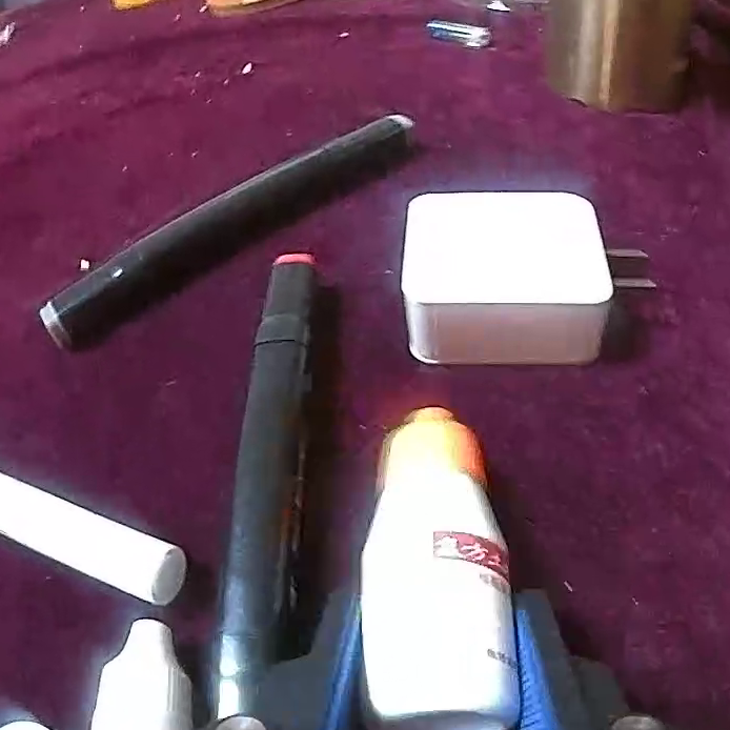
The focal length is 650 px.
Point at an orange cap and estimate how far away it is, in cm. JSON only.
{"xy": [434, 448], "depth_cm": 13.3}
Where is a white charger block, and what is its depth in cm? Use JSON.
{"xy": [507, 279], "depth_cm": 15.1}
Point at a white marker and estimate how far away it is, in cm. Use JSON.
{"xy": [16, 505], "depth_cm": 13.5}
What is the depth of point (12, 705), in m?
0.119
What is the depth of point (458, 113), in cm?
24.3
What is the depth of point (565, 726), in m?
0.081
